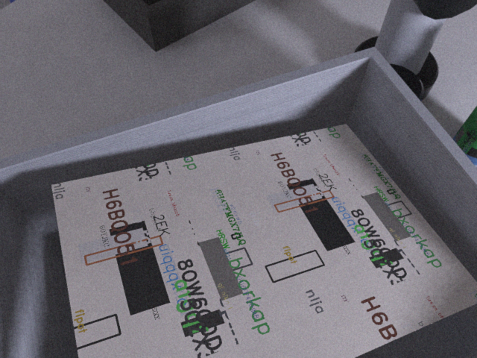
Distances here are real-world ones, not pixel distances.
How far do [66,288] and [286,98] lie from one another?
32.3 cm

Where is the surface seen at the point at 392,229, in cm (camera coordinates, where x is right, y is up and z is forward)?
(13.3, -4.3, 35.1)

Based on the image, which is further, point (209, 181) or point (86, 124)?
point (86, 124)

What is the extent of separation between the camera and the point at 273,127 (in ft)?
1.48

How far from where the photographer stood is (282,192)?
1.193 feet

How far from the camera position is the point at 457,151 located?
13.86 inches

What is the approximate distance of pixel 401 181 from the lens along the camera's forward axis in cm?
43.7

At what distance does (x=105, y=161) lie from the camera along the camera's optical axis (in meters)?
0.39

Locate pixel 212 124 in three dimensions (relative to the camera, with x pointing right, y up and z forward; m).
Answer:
(-0.026, 0.055, 0.406)

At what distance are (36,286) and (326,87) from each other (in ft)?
1.13

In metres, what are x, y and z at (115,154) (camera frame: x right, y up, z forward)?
(-0.117, 0.024, 0.386)

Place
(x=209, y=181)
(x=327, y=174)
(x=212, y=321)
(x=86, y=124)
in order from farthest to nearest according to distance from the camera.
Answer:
(x=86, y=124) → (x=327, y=174) → (x=209, y=181) → (x=212, y=321)

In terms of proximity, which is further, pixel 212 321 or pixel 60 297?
pixel 60 297

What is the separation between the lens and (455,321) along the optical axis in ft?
1.40

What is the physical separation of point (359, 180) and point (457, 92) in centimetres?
34.3

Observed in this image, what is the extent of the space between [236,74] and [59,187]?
37.4cm

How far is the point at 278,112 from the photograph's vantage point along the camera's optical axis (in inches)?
17.04

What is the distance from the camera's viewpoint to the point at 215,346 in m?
0.27

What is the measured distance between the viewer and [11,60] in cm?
65.8

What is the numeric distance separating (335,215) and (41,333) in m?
0.27

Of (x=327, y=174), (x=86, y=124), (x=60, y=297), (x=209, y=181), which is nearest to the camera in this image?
(x=209, y=181)

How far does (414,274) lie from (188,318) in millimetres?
182
